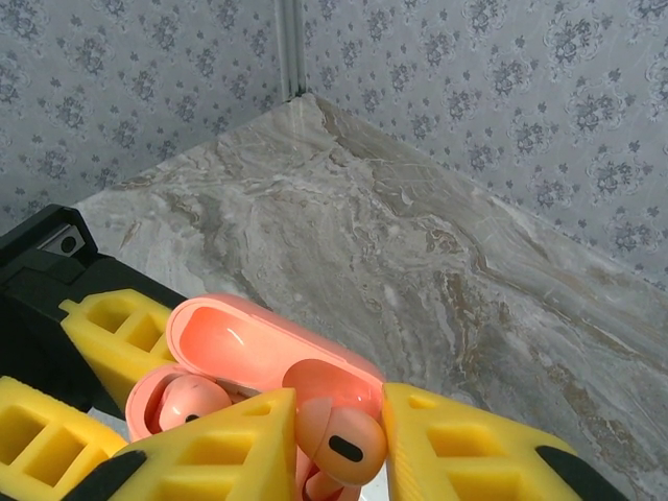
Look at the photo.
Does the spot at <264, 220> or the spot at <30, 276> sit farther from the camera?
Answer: The spot at <264, 220>.
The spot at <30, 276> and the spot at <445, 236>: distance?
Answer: Roughly 0.519 m.
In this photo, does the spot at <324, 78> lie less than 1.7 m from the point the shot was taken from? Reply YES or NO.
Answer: YES.
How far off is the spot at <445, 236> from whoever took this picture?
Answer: Roughly 0.574 m.
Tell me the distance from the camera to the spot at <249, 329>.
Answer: Roughly 0.098 m.
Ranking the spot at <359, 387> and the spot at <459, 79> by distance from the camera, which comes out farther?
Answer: The spot at <459, 79>.
